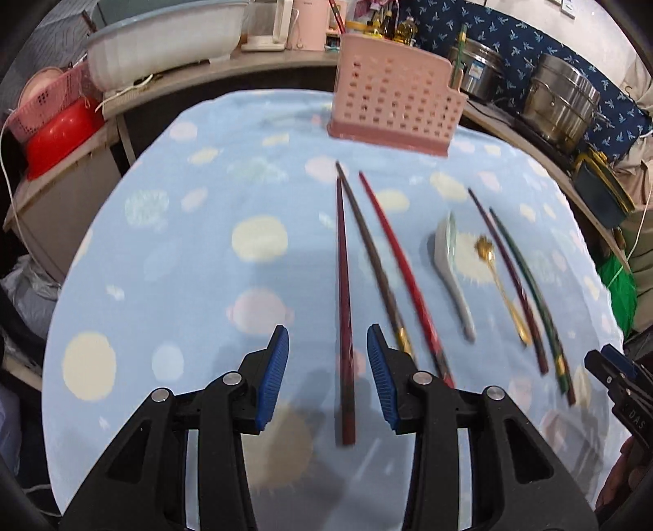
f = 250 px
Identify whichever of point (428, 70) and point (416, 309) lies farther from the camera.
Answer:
Point (428, 70).
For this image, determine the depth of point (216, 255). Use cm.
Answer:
18.2 cm.
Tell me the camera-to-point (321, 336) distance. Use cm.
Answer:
15.8 cm.
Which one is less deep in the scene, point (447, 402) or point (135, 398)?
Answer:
Point (447, 402).
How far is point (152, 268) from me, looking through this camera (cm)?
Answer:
16.6 cm.
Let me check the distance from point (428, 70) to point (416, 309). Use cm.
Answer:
28.7 cm.
